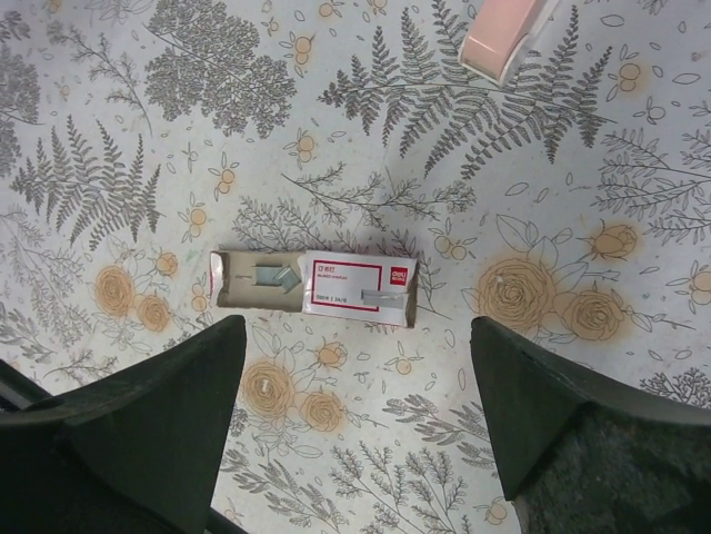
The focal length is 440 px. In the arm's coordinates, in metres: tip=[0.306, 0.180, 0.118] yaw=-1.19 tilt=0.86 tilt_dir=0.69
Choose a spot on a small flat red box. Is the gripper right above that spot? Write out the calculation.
Small flat red box: pixel (358, 292)
Spot straight below the gripper: (422, 292)
Error right in the image ≈ -0.035 m
Error up in the image ≈ 0.000 m
Image right, in the arm's axes = (cos(yaw), sin(yaw)) = (cos(-1.19), sin(-1.19)) = (0.372, -0.928)
Image up, in the arm's axes = (-sin(yaw), cos(yaw)) = (0.928, 0.372)
Move = error right * image right + error up * image up = -0.035 * (0.372, -0.928) + 0.000 * (0.928, 0.372) = (-0.013, 0.032) m
Target = tip + move = (0.306, 0.180) + (-0.013, 0.032) = (0.293, 0.212) m
Distance to move = sqrt((-0.013)^2 + 0.032^2) = 0.035 m
Lined up (within 0.02 m)? 0.035 >= 0.02, so no
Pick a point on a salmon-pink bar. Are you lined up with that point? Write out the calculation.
Salmon-pink bar: pixel (506, 33)
Spot straight below the gripper: (422, 292)
Error right in the image ≈ 0.044 m
Error up in the image ≈ 0.124 m
Image right, in the arm's axes = (cos(yaw), sin(yaw)) = (cos(-1.19), sin(-1.19)) = (0.372, -0.928)
Image up, in the arm's axes = (-sin(yaw), cos(yaw)) = (0.928, 0.372)
Move = error right * image right + error up * image up = 0.044 * (0.372, -0.928) + 0.124 * (0.928, 0.372) = (0.131, 0.005) m
Target = tip + move = (0.306, 0.180) + (0.131, 0.005) = (0.437, 0.185) m
Distance to move = sqrt(0.131^2 + 0.005^2) = 0.131 m
Lined up (within 0.02 m)? 0.131 >= 0.02, so no
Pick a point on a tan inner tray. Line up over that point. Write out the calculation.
Tan inner tray: pixel (236, 292)
Spot straight below the gripper: (422, 292)
Error right in the image ≈ -0.128 m
Error up in the image ≈ -0.005 m
Image right, in the arm's axes = (cos(yaw), sin(yaw)) = (cos(-1.19), sin(-1.19)) = (0.372, -0.928)
Image up, in the arm's axes = (-sin(yaw), cos(yaw)) = (0.928, 0.372)
Move = error right * image right + error up * image up = -0.128 * (0.372, -0.928) + (-0.005) * (0.928, 0.372) = (-0.052, 0.117) m
Target = tip + move = (0.306, 0.180) + (-0.052, 0.117) = (0.254, 0.297) m
Distance to move = sqrt((-0.052)^2 + 0.117^2) = 0.128 m
Already lined up (within 0.02 m)? 0.128 >= 0.02, so no
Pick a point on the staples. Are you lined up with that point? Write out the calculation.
Staples: pixel (273, 276)
Spot straight below the gripper: (422, 292)
Error right in the image ≈ -0.097 m
Error up in the image ≈ 0.007 m
Image right, in the arm's axes = (cos(yaw), sin(yaw)) = (cos(-1.19), sin(-1.19)) = (0.372, -0.928)
Image up, in the arm's axes = (-sin(yaw), cos(yaw)) = (0.928, 0.372)
Move = error right * image right + error up * image up = -0.097 * (0.372, -0.928) + 0.007 * (0.928, 0.372) = (-0.030, 0.093) m
Target = tip + move = (0.306, 0.180) + (-0.030, 0.093) = (0.276, 0.273) m
Distance to move = sqrt((-0.030)^2 + 0.093^2) = 0.098 m
Lined up (within 0.02 m)? 0.098 >= 0.02, so no
